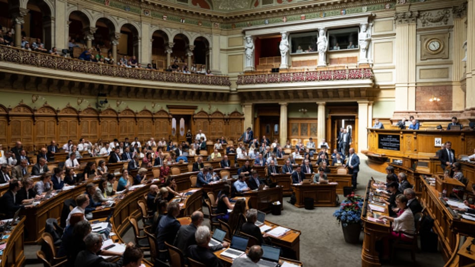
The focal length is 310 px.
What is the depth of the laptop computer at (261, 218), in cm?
607.8
